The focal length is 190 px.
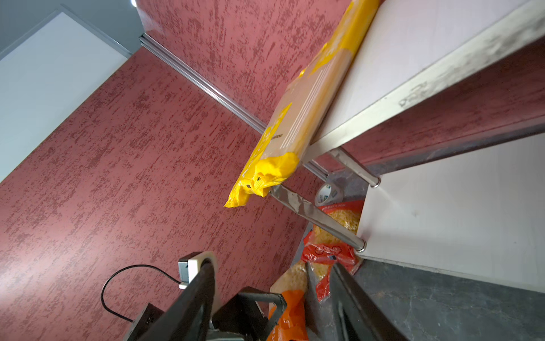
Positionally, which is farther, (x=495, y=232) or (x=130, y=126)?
(x=130, y=126)

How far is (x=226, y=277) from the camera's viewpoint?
728 mm

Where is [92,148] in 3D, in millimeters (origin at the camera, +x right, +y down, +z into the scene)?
(-608, -56, 659)

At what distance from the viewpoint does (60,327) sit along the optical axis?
561mm

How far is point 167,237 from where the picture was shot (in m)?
0.687

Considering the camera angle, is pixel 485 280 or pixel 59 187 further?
pixel 59 187

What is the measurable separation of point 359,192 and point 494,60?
0.596m

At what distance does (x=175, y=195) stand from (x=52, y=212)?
0.349 meters

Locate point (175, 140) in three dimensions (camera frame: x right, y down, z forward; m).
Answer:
(-0.368, -0.093, 0.752)

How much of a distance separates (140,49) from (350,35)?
34.35 inches

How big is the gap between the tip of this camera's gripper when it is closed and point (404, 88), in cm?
12.3

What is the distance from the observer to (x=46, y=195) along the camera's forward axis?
0.600 meters

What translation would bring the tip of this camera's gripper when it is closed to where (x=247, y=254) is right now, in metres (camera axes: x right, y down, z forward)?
(-0.087, 0.281, 0.674)

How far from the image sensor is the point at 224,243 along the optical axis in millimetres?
746

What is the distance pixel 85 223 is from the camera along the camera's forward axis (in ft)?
2.032

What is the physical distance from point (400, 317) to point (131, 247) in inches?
30.12

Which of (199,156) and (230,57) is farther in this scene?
(199,156)

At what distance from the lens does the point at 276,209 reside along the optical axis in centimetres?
84.3

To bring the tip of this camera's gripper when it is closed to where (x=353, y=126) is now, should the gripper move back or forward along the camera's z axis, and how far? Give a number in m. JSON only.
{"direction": "forward", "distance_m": 0.057}

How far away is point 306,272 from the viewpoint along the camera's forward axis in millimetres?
633

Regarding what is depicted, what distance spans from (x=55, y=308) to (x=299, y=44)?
972 mm

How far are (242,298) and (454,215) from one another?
35.2cm

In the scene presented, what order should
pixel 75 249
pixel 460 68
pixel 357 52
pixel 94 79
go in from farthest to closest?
pixel 94 79 > pixel 75 249 > pixel 357 52 > pixel 460 68

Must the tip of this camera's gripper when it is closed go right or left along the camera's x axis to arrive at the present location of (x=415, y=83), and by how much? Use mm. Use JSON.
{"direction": "right", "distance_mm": 82}

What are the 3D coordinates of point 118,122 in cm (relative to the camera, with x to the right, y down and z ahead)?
(-55.0, -14.7, 69.9)

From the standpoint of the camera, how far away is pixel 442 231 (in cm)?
30.9

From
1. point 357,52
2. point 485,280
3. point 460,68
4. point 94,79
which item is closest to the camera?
point 460,68
